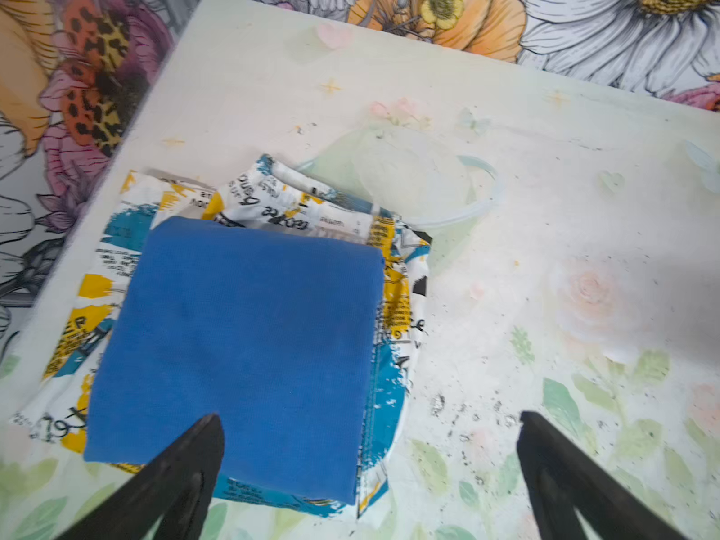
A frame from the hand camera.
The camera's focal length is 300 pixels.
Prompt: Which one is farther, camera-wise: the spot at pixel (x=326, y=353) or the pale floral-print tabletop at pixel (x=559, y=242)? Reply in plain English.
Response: The more distant is the pale floral-print tabletop at pixel (x=559, y=242).

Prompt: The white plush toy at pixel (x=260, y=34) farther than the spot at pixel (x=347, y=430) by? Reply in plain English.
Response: I can't see the white plush toy here.

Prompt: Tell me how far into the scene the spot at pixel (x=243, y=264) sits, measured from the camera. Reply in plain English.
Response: About 238 millimeters.

